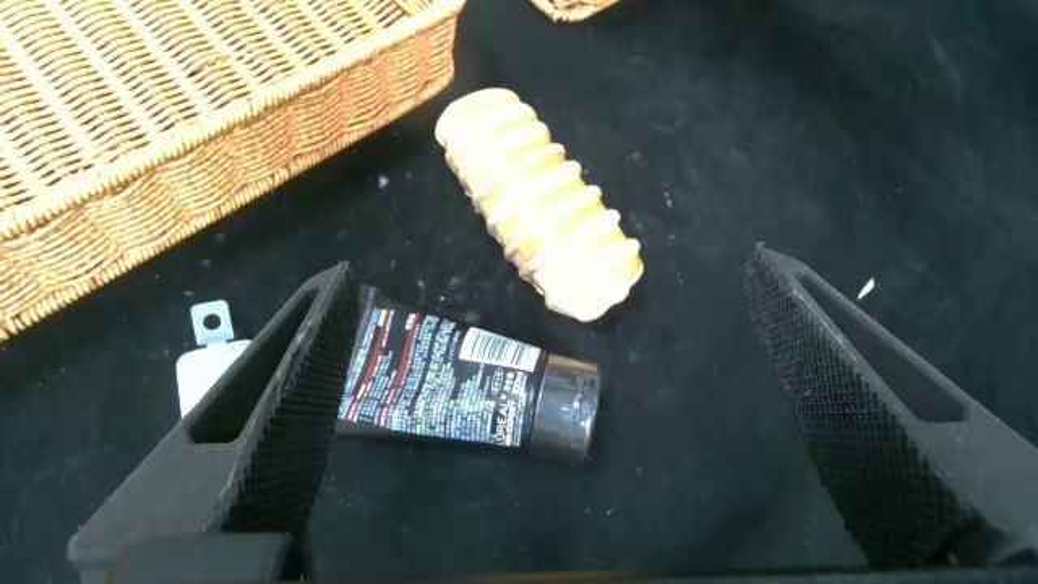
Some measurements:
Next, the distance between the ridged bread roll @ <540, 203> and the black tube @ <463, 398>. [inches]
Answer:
roughly 4.3 in
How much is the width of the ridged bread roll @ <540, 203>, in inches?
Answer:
I'd estimate 2.4 in.
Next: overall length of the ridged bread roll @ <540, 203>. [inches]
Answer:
Best guess, 5.6 in.
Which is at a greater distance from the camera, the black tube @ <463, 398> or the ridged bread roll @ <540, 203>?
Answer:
The ridged bread roll lies farther out.
